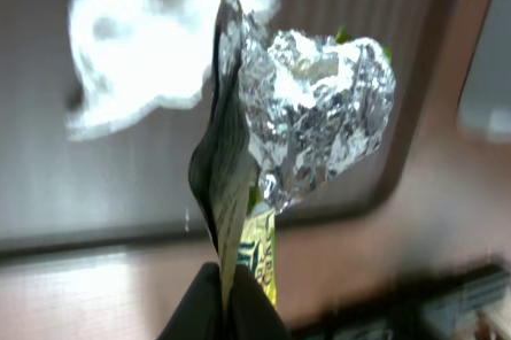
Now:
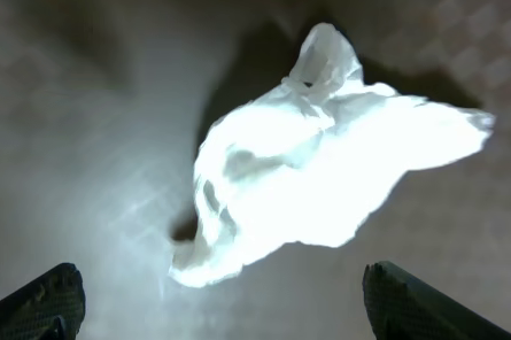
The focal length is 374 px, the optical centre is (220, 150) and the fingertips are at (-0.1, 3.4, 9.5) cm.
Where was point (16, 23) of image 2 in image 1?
out of view
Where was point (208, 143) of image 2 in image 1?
[74, 14]
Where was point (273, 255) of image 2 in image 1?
[147, 118]
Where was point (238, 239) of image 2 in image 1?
[113, 93]
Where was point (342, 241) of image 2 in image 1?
[194, 101]
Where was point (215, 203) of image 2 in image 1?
[89, 65]
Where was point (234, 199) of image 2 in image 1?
[101, 57]
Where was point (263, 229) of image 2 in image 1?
[131, 84]
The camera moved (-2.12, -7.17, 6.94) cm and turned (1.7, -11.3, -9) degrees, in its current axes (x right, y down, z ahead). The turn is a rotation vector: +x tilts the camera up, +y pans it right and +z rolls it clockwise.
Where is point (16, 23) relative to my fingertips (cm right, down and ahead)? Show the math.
Same point in image 1: out of view, so can't triangulate
Estimated depth ~ 13.0 cm
Right of the camera = (x - centre x) * depth / focal length = (16 - 220) * 13.0 / 374 = -7.1 cm
Down from the camera = (y - centre y) * depth / focal length = (23 - 150) * 13.0 / 374 = -4.4 cm
From the fingertips = (right, down, depth) - fingertips = (-7.1, -4.4, 13.0) - (-0.1, 3.4, 9.5) = (-7.0, -7.8, 3.5) cm
Would closing now pinch that exact spot? no
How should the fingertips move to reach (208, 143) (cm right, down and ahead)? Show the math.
Same point in image 1: (74, 14)
Lens distortion: small
With the camera's turn undone = (74, 14) rotated by (-1.7, 11.3, 9) degrees = (175, 18)
Disparity in y = 18 - 143 = -125 px
Pixels from centre = 18 - 150 = -132 px
Depth = (focal length * move down - pixels from centre * move ahead) / disparity = (374 * (-7.17) - (-132) * 6.94) / (-125) = (-2681.58 - (-916.08)) / (-125) = -1765.5 / (-125) = 14.1 cm
Right of the camera = (x - centre x) * depth / focal length = (208 - 220) * 14.1 / 374 = -0.5 cm
Down from the camera = (y - centre y) * depth / focal length = (143 - 150) * 14.1 / 374 = -0.3 cm
From the fingertips = (right, down, depth) - fingertips = (-0.5, -0.3, 14.1) - (-0.1, 3.4, 9.5) = (-0.4, -3.7, 4.6) cm
Would closing now pinch that exact spot? no
